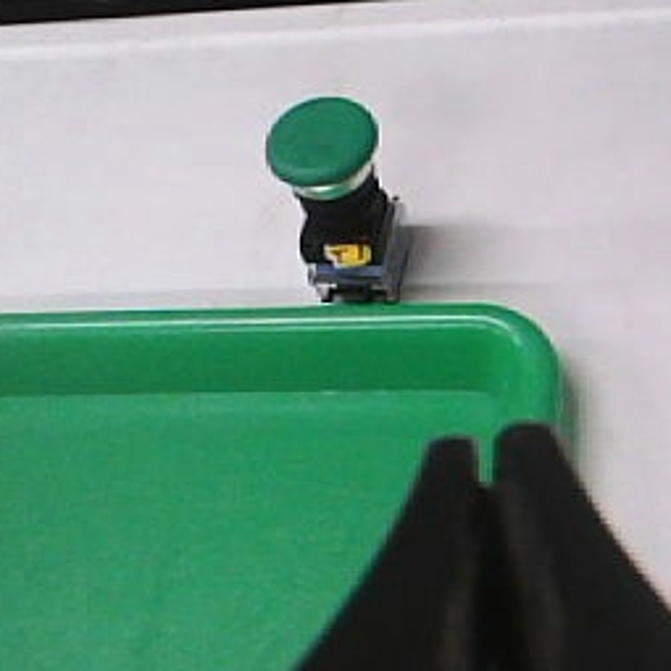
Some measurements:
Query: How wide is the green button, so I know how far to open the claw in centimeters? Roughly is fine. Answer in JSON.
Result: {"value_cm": 4}
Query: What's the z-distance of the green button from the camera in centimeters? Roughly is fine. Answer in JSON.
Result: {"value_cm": 43}
